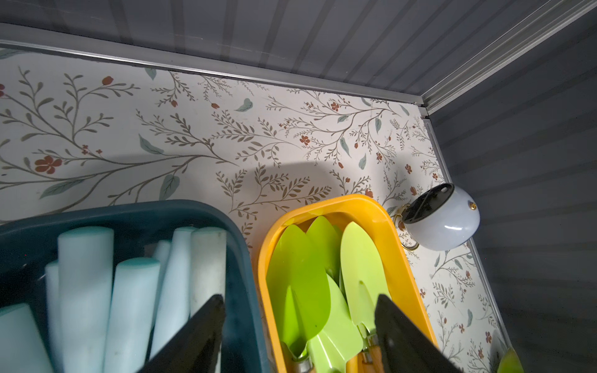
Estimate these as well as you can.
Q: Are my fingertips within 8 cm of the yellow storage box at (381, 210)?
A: No
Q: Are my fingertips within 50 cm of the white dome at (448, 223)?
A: Yes
